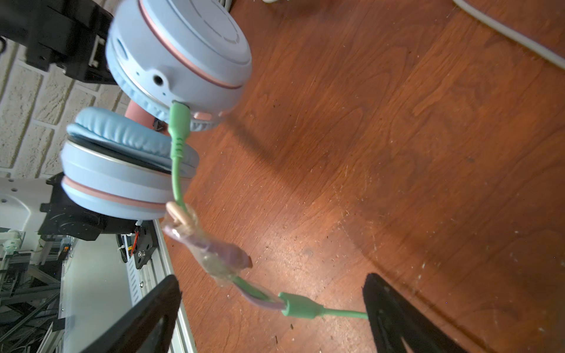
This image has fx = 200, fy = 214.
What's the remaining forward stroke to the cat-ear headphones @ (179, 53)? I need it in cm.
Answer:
6 centimetres forward.
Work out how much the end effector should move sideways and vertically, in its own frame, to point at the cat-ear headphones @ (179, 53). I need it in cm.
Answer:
Move the gripper 5 centimetres left and 9 centimetres up.
